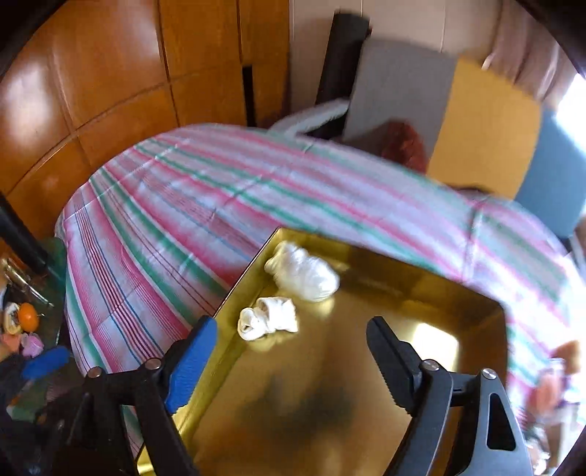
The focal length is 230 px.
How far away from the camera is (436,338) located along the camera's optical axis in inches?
7.55

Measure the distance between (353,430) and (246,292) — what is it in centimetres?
15.9

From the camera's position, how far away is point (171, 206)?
0.330 m

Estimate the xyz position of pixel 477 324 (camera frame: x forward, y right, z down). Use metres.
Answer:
(0.189, 0.220, 0.081)

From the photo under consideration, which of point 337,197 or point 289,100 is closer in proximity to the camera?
point 337,197

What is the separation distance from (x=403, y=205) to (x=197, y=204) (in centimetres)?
32.3

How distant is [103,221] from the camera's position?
1.044 feet

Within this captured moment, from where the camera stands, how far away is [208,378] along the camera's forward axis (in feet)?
0.562

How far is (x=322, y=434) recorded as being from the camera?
0.147 m

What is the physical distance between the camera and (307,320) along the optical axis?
0.213 m

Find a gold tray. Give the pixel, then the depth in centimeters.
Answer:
(366, 366), 18.3 centimeters

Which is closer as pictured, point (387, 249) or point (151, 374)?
point (151, 374)

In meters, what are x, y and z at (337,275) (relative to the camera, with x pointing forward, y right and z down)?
(0.240, 0.050, 0.021)

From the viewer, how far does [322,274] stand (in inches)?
7.67

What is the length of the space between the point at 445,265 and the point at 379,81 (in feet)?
2.579

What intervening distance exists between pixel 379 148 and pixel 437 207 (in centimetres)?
53.9

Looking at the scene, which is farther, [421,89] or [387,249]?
[421,89]

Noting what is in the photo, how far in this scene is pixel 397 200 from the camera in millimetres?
321
